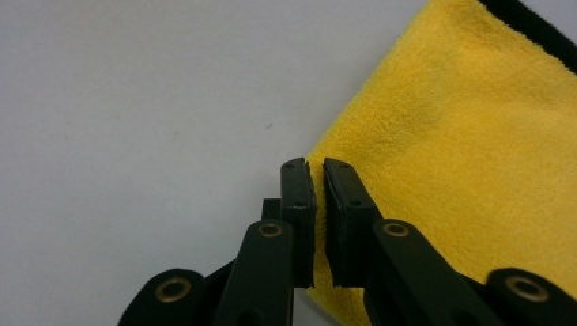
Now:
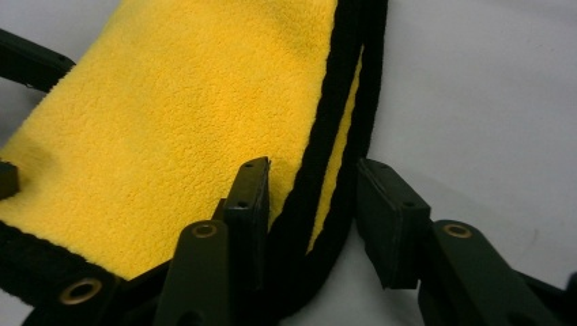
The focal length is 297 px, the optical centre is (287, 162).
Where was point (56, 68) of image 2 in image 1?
moved
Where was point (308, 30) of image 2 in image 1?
out of view
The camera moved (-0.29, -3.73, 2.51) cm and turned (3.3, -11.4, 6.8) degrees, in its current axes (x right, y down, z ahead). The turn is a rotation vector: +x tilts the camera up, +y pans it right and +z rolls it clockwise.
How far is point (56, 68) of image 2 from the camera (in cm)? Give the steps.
Same point in image 1: it moved, so can't triangulate
Depth by eye ≈ 14.9 cm
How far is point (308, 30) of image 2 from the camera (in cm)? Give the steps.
Same point in image 1: out of view, so can't triangulate
Depth by eye ≈ 13.1 cm
